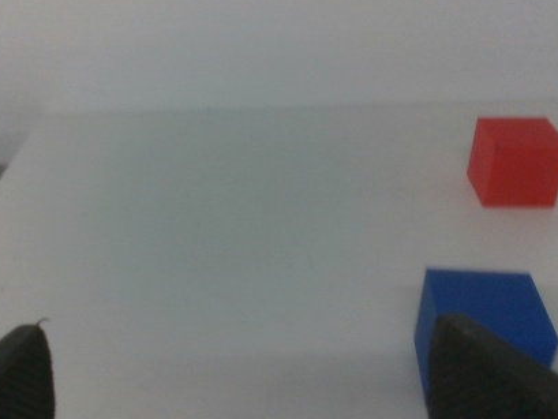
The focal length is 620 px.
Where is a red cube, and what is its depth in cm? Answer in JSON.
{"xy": [521, 150], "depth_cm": 43.4}
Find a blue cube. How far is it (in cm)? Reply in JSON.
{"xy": [494, 296], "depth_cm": 30.3}
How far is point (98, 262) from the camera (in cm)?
42.7
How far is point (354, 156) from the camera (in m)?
0.553
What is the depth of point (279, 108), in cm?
64.1
